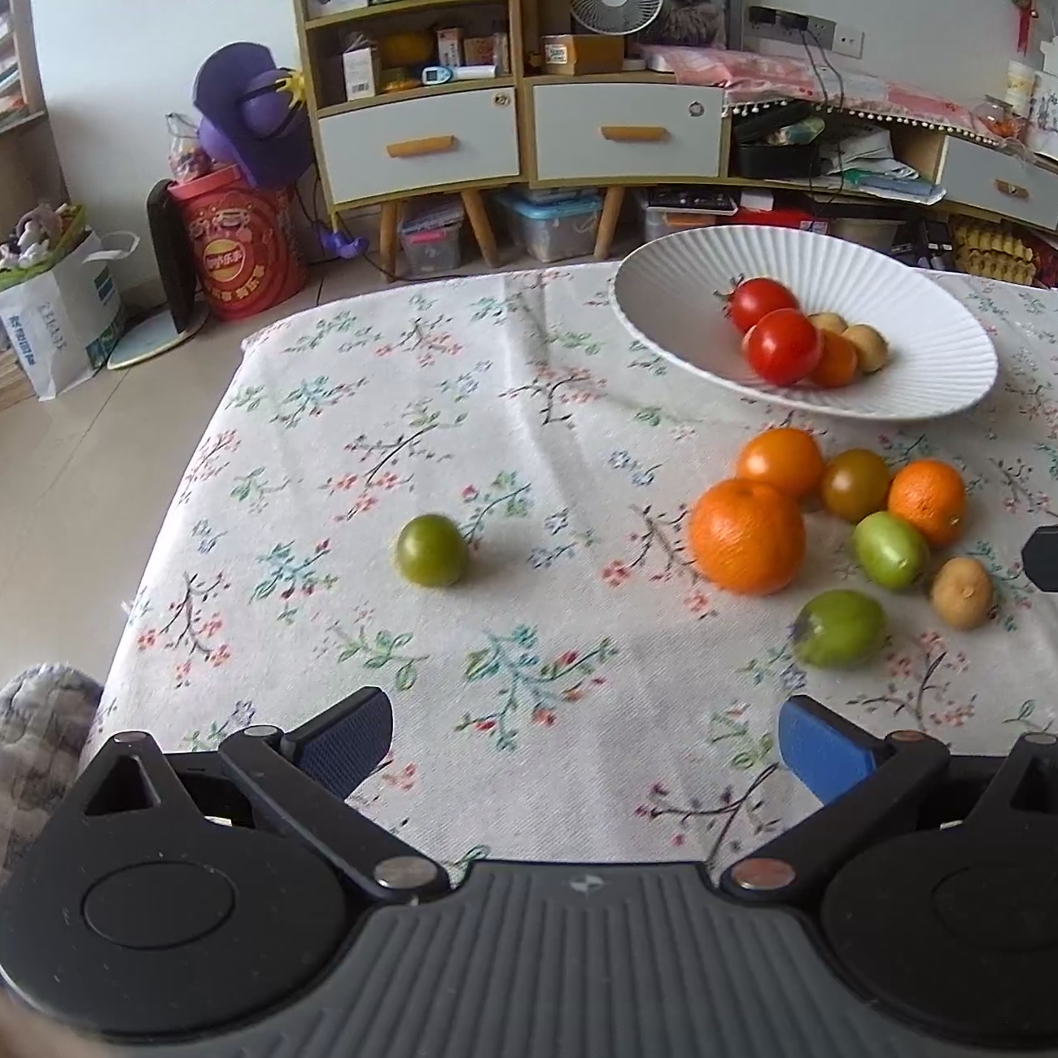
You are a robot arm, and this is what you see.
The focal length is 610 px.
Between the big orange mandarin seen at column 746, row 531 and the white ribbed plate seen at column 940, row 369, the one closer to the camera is the big orange mandarin.
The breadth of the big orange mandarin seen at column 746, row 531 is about 4.2cm.
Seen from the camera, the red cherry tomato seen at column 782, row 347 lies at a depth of 25.1cm.
